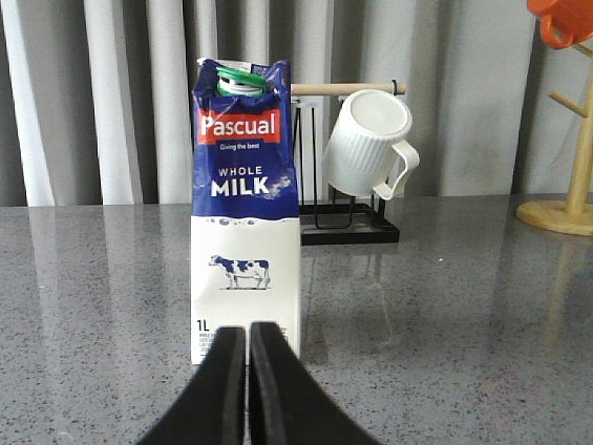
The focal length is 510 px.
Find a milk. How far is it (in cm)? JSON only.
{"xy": [245, 210], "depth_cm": 31.2}
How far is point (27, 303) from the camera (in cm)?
45.1
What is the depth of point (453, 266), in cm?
53.7
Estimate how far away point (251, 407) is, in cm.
10.0
